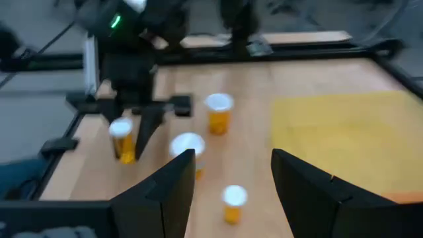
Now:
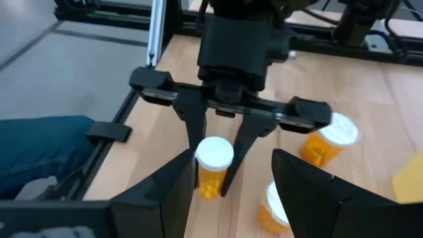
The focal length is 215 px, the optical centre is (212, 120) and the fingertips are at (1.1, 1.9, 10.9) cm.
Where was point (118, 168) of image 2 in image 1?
[69, 169]
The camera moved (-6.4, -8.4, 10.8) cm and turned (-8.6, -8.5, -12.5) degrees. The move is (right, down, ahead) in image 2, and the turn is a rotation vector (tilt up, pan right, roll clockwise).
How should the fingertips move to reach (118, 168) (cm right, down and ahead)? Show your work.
Match in image 1: (69, 169)
Lens distortion: small
Without the rotation = (69, 169) rotated by (8.6, 8.5, 12.5) degrees = (109, 108)
Shift in y = 108 - 168 = -60 px
Pixels from centre = 108 - 120 = -12 px
Depth = (focal length * move down - pixels from centre * move ahead) / shift = (215 * (-8.4) - (-12) * 10.8) / (-60) = (-1806 - (-129.6)) / (-60) = -1676.4 / (-60) = 27.9 cm
Right of the camera: about -12.4 cm
Down from the camera: about 6.4 cm
From the fingertips = (right, down, depth) - fingertips = (-12.4, 6.4, 27.9) - (1.1, 1.9, 10.9) = (-13.5, 4.5, 17.0) cm
Between the fingers? no
